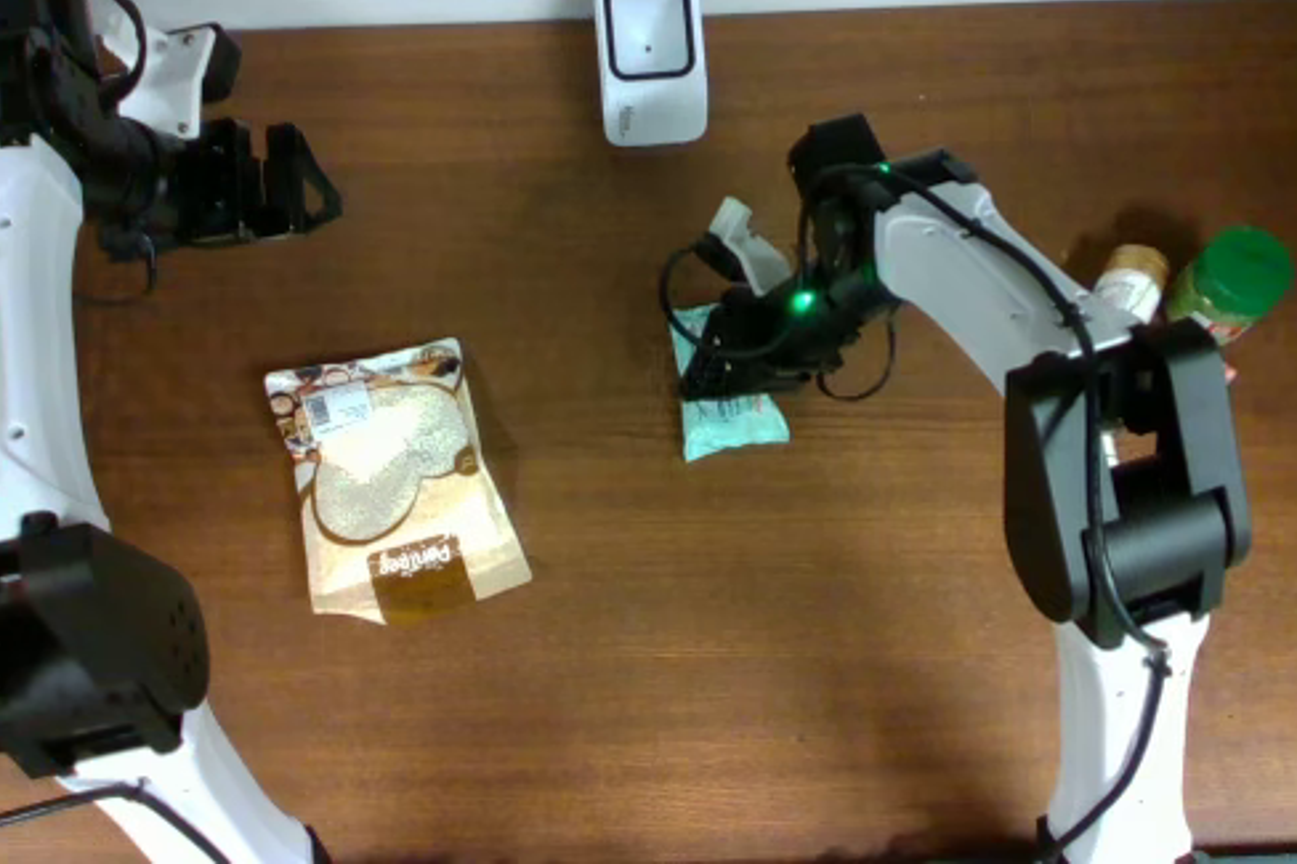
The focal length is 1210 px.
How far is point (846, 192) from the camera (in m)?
0.727
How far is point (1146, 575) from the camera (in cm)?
54.5
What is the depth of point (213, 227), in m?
0.684
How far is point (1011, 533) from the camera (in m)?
0.593
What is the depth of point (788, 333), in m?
0.821
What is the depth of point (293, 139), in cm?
70.0
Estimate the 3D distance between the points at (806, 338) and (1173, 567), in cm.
32.1
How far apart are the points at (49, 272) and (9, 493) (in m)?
0.105
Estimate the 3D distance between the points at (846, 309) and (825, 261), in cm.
3.5
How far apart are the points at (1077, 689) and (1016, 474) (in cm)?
13.4
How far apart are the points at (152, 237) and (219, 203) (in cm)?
4.9
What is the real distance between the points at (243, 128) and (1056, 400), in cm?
46.1
